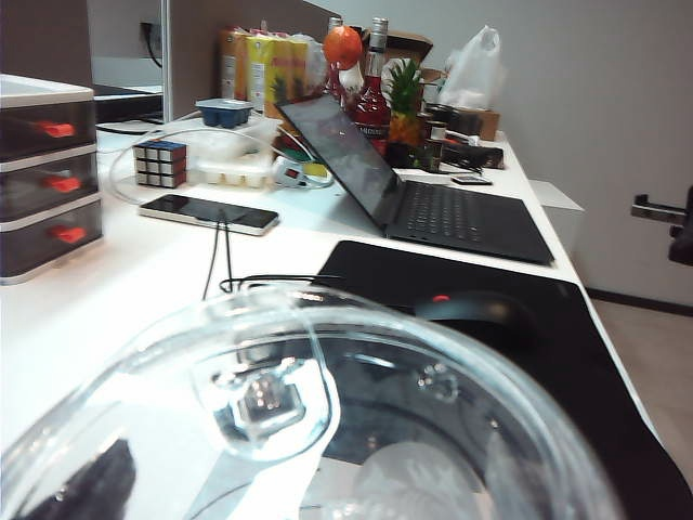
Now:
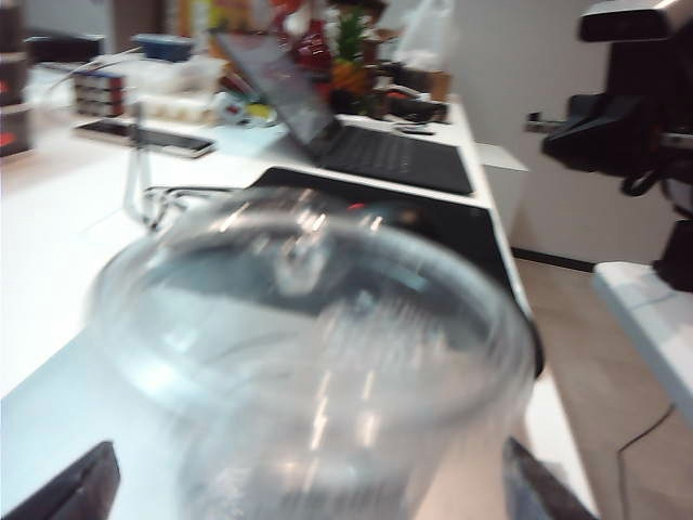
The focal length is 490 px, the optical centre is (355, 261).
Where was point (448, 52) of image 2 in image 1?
[496, 91]
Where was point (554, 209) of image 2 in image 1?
[609, 244]
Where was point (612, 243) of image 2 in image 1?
[672, 278]
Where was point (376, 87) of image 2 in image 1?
[430, 138]
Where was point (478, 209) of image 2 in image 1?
[565, 284]
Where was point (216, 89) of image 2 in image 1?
[273, 151]
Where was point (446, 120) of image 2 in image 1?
[501, 165]
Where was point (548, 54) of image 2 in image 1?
[597, 87]
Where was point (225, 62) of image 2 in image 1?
[282, 122]
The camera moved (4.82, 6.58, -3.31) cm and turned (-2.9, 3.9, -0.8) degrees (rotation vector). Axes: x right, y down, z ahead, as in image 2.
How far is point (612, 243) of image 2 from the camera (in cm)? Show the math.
Match in image 1: (672, 278)
Lens distortion: small
With the camera's turn undone = (672, 278) rotated by (2.9, -3.9, 0.8) degrees = (626, 257)
Shift in x = 626 - 612 = 14 px
Pixels from centre = 626 - 355 = 271 px
Depth = (focal length * move right - pixels from centre * move ahead) / shift = (490 * 4.82 - 271 * (-3.31)) / 14 = (2361.8 - (-897.01)) / 14 = 3258.81 / 14 = 232.8 cm
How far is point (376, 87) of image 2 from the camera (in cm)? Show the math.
Match in image 1: (430, 138)
Lens distortion: small
With the camera's turn undone = (430, 138) rotated by (2.9, -3.9, 0.8) degrees = (399, 113)
Shift in y = 113 - 87 = 26 px
Pixels from centre = 113 - 261 = -148 px
Depth = (focal length * move down - pixels from centre * move ahead) / shift = (490 * 6.58 - (-148) * (-3.31)) / 26 = (3224.2 - 489.88) / 26 = 2734.32 / 26 = 105.2 cm
